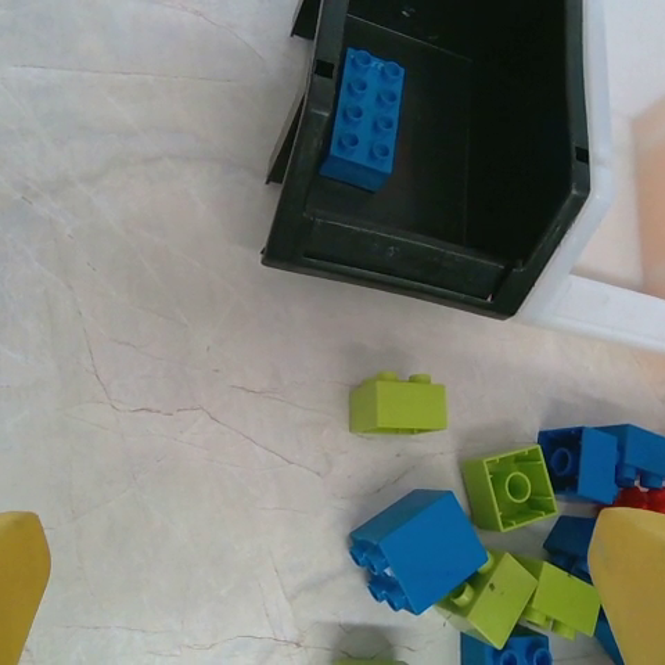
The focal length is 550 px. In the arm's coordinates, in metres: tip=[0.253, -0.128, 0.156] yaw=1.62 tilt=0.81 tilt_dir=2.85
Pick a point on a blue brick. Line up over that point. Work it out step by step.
Blue brick: pixel (426, 547)
Spot straight below the gripper: (201, 517)
Error right in the image ≈ 0.083 m
Error up in the image ≈ -0.012 m
Image right, in the arm's axes = (cos(yaw), sin(yaw)) = (cos(1.62), sin(1.62)) = (-0.049, 0.999)
Image up, in the arm's axes = (-sin(yaw), cos(yaw)) = (-0.999, -0.049)
Move = error right * image right + error up * image up = 0.083 * (-0.049, 0.999) + (-0.012) * (-0.999, -0.049) = (0.008, 0.084) m
New position = tip + move = (0.253, -0.128) + (0.008, 0.084) = (0.261, -0.044) m
Length of the move = sqrt(0.008^2 + 0.084^2) = 0.084 m
Lined up before the move (within 0.02 m)? 0.084 >= 0.02, so no
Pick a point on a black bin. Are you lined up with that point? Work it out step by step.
Black bin: pixel (474, 166)
Spot straight below the gripper: (201, 517)
Error right in the image ≈ 0.134 m
Error up in the image ≈ 0.178 m
Image right, in the arm's axes = (cos(yaw), sin(yaw)) = (cos(1.62), sin(1.62)) = (-0.049, 0.999)
Image up, in the arm's axes = (-sin(yaw), cos(yaw)) = (-0.999, -0.049)
Move = error right * image right + error up * image up = 0.134 * (-0.049, 0.999) + 0.178 * (-0.999, -0.049) = (-0.184, 0.125) m
New position = tip + move = (0.253, -0.128) + (-0.184, 0.125) = (0.069, -0.003) m
Length of the move = sqrt((-0.184)^2 + 0.125^2) = 0.222 m
Lined up (within 0.02 m)? 0.222 >= 0.02, so no
